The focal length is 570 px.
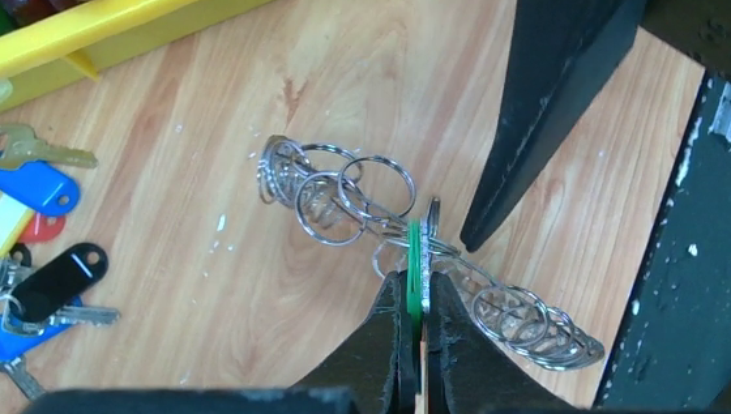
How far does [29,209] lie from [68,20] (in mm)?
102

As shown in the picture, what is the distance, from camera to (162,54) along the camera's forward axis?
0.307m

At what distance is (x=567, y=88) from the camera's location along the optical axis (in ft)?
0.382

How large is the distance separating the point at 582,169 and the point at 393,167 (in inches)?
3.95

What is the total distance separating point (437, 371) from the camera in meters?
0.084

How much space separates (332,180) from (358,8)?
9.4 centimetres

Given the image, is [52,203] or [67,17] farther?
[52,203]

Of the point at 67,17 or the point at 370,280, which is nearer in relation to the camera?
the point at 67,17

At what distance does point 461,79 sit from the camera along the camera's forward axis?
0.976 ft

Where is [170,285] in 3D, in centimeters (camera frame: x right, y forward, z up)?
(-9.7, 29.4, -3.9)

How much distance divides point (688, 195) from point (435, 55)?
0.155 m

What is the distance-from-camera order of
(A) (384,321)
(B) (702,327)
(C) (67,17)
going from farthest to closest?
(B) (702,327) > (C) (67,17) > (A) (384,321)

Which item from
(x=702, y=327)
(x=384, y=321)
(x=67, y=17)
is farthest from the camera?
(x=702, y=327)

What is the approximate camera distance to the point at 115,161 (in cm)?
30.2

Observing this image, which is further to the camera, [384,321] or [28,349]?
[28,349]

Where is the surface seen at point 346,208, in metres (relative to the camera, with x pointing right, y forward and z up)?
(-0.009, 0.291, -0.001)

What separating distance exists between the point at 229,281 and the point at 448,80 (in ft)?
0.504

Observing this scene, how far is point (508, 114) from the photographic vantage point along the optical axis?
0.127m

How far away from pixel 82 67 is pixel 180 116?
48 mm

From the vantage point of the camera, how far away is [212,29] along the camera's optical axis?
307mm

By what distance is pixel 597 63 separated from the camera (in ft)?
0.403

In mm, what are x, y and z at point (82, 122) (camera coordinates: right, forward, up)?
(-143, 305, 43)

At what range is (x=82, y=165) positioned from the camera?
0.301 m
